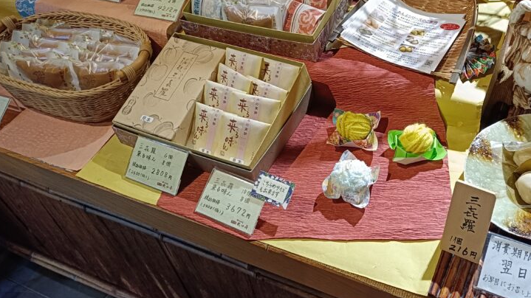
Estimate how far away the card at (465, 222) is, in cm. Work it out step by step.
Edges: (476, 186), (459, 257)
Physical size ≈ 9.4 cm
Apparent size = √((476 − 459)² + (257 − 186)²) = 73 px
Focal length ≈ 550 px
Distance = focal length × physical size / apparent size = 550 × 9.4 / 73 = 70.8 cm
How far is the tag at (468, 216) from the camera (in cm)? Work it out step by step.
Edges: (477, 186), (459, 256)
Physical size ≈ 9.4 cm
Apparent size = √((477 − 459)² + (256 − 186)²) = 72 px
Distance = focal length × physical size / apparent size = 550 × 9.4 / 72 = 71.8 cm
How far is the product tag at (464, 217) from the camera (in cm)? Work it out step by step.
Edges: (477, 186), (460, 257)
Physical size ≈ 9.5 cm
Apparent size = √((477 − 460)² + (257 − 186)²) = 73 px
Distance = focal length × physical size / apparent size = 550 × 9.5 / 73 = 71.6 cm
